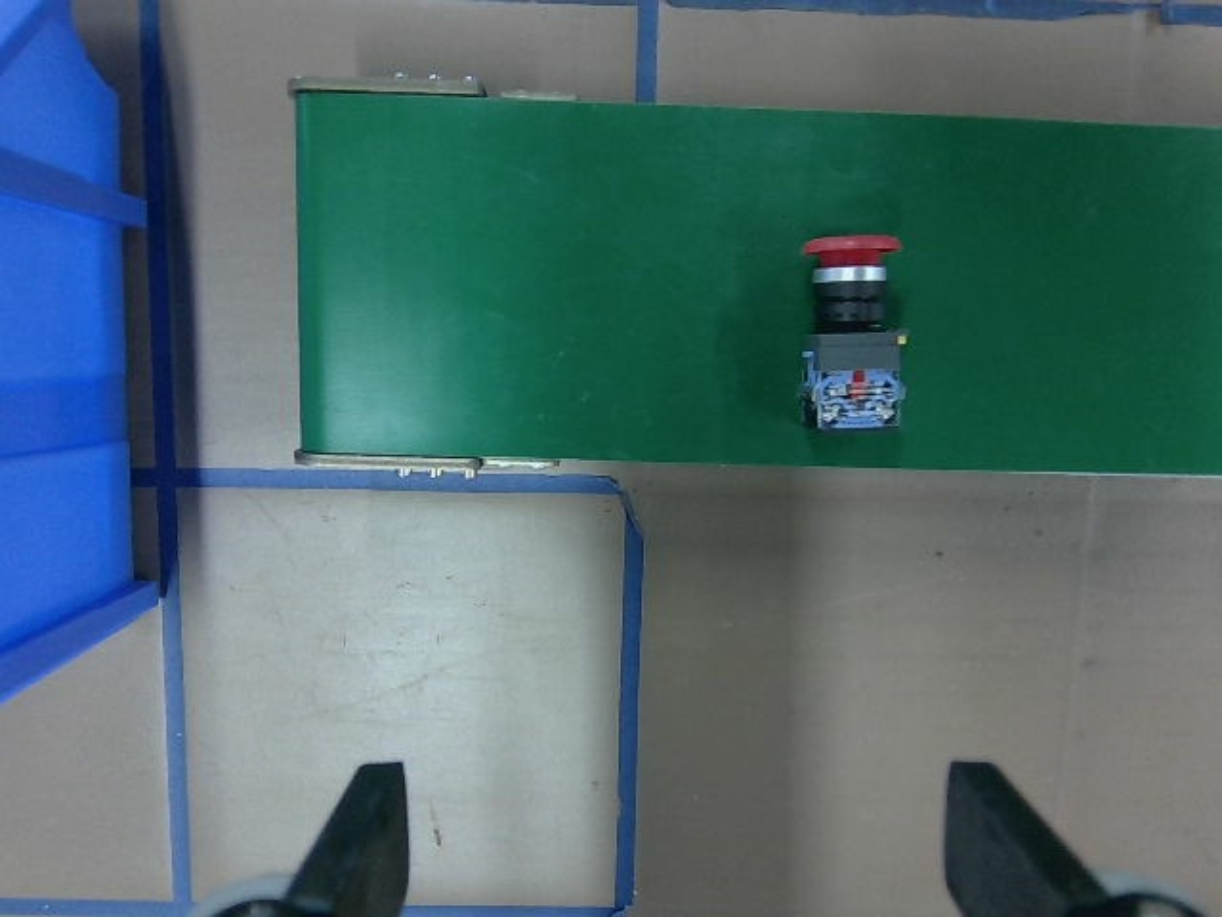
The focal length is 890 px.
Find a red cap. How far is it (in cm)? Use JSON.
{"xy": [837, 249], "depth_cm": 37.2}
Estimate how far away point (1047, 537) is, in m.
0.467
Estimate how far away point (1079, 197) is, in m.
0.378
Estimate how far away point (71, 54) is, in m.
0.380
